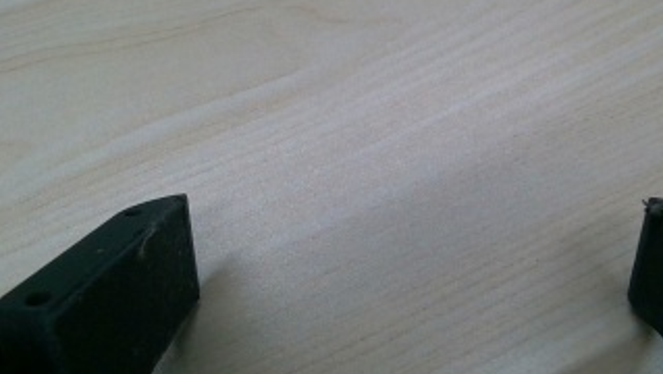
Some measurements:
Of point <154, 314> and point <335, 217>, the one sitting further away is point <335, 217>.
The camera's distance to point <140, 96> comes out to 5 inches.
Relative to the camera, point <75, 90> sits at a depth of 5 inches.
Point <466, 111> sits 5 inches from the camera.
Point <88, 173> lies at roughly 5 inches from the camera.
From where the picture was taken, point <558, 67> is about 5 inches away.
